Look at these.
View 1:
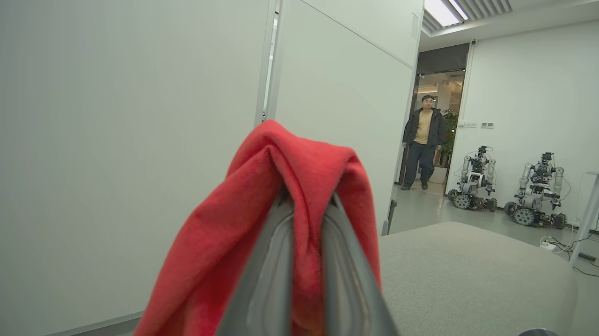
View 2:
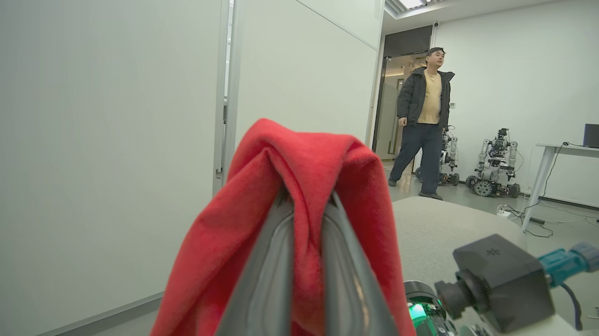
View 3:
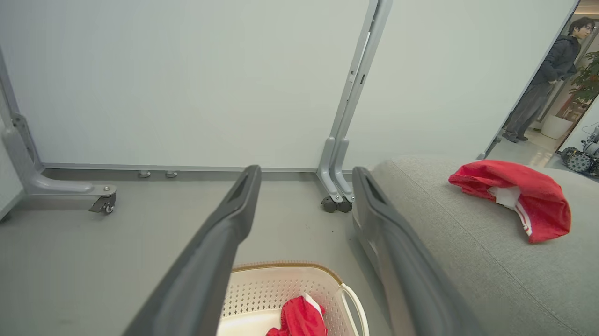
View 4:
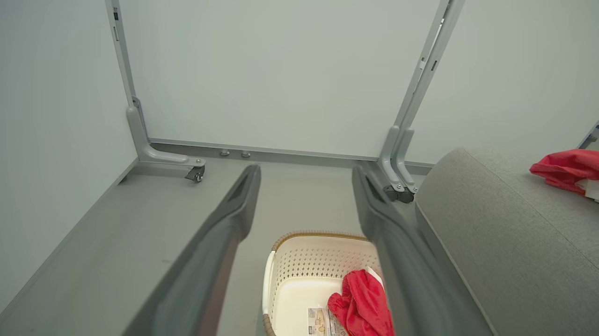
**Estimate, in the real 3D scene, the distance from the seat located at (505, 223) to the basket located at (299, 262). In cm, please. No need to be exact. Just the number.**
44

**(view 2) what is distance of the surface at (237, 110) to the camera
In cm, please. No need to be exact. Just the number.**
88

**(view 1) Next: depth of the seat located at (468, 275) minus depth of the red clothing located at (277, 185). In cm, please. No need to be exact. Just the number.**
55

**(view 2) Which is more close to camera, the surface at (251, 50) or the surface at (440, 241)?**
surface at (440, 241)

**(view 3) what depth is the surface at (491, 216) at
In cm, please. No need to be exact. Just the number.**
44

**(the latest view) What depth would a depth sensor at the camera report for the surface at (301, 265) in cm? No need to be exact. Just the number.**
55

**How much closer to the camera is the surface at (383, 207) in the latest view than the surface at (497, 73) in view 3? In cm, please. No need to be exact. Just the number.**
94

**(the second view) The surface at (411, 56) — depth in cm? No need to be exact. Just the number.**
404

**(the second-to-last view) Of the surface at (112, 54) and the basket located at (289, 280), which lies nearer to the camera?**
basket located at (289, 280)

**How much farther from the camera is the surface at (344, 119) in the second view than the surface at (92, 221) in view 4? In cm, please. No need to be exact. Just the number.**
73

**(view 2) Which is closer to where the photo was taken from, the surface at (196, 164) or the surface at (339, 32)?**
surface at (196, 164)

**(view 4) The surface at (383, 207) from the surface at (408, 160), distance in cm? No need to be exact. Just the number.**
105

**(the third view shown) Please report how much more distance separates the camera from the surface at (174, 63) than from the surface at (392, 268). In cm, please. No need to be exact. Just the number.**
57

